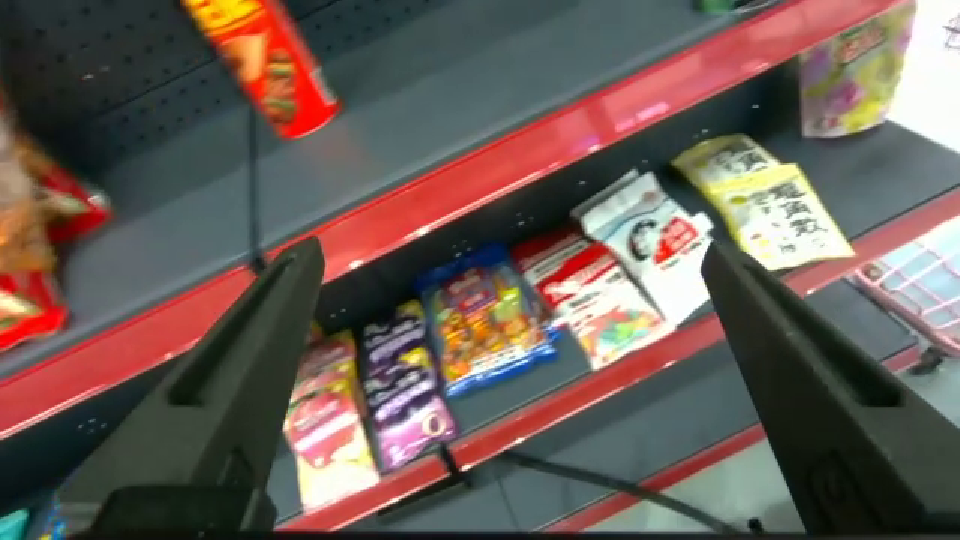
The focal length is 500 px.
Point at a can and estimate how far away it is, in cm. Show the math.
Pixel: (248, 27)
Edge pixels: (234, 76), (296, 31)
Apparent size = sqrt((296 - 234)^2 + (76 - 31)^2) = 77 px
Physical size ≈ 6.8 cm
Distance from the camera = focal length * physical size / apparent size = 500 * 6.8 / 77 = 44.2 cm
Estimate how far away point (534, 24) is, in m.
0.480
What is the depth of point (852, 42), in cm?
75.1
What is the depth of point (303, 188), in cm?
42.1
